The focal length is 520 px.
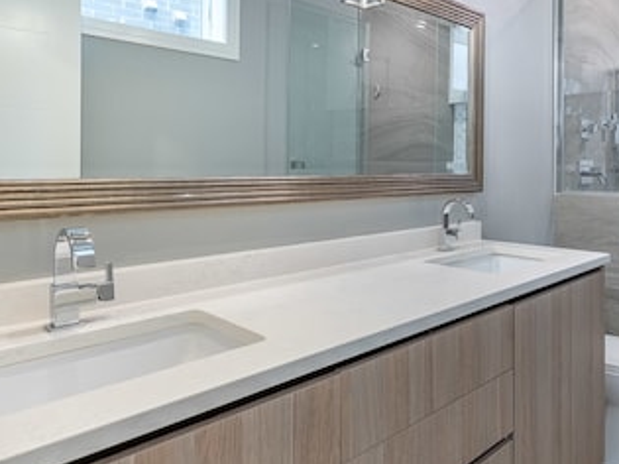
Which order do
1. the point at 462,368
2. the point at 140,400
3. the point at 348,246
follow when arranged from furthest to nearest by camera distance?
the point at 348,246
the point at 462,368
the point at 140,400

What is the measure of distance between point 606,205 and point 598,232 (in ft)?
0.46

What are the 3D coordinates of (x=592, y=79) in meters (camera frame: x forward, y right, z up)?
(2.52, 1.53, 0.82)

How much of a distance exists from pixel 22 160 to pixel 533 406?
1361 millimetres

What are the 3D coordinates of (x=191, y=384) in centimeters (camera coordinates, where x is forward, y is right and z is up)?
(83, -16, -22)

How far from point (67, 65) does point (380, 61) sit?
3.14ft

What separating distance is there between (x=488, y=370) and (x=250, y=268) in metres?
0.67

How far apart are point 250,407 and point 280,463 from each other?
0.36 feet

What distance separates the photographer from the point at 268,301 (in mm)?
1300

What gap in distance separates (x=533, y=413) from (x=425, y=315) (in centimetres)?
58

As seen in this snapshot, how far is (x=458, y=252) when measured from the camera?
1.86m

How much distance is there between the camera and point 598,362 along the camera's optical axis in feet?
5.51

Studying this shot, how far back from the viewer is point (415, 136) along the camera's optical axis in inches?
73.9

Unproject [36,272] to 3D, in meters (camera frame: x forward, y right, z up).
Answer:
(1.19, -0.53, -0.07)

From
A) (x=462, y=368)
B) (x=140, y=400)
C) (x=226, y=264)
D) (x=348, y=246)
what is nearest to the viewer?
(x=140, y=400)

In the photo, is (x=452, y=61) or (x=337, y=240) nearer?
(x=337, y=240)

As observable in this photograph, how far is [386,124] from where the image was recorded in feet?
5.86

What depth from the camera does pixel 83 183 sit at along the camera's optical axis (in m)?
1.21

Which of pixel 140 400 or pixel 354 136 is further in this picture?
pixel 354 136

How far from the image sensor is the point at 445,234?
1.89m

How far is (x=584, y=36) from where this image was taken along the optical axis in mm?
2498

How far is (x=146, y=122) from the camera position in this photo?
130cm

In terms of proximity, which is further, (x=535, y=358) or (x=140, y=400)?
(x=535, y=358)
